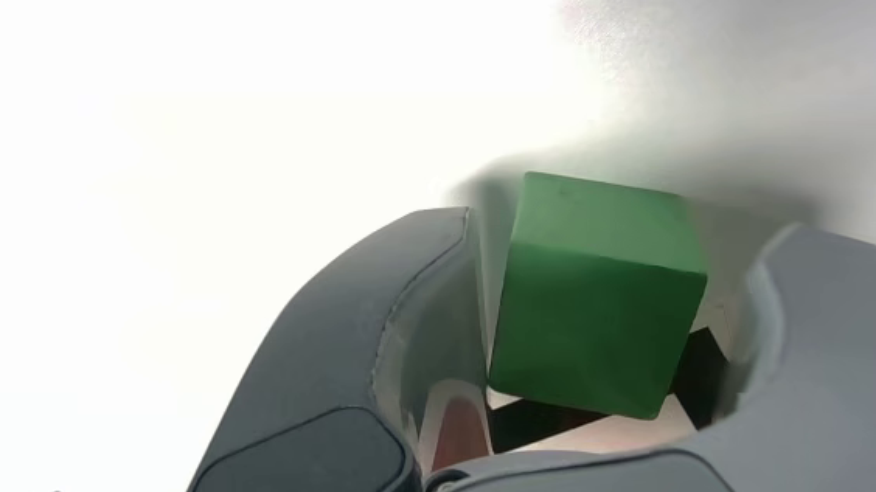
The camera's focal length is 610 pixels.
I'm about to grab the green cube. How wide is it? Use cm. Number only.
3.8
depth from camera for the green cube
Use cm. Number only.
11.7
